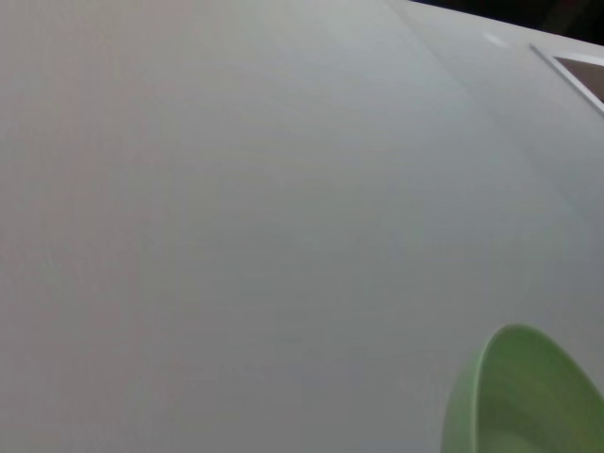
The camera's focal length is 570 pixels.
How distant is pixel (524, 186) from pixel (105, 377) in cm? 62.7 centimeters
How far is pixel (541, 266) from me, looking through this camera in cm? 69.0 centimeters
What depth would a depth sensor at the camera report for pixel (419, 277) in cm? 58.9 centimeters
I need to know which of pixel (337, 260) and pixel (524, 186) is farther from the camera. pixel (524, 186)
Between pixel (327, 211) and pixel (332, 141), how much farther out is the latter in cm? 9.6 centimeters
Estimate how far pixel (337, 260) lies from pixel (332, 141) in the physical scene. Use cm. 19.8 centimeters
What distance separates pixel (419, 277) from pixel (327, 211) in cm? 11.6 centimeters
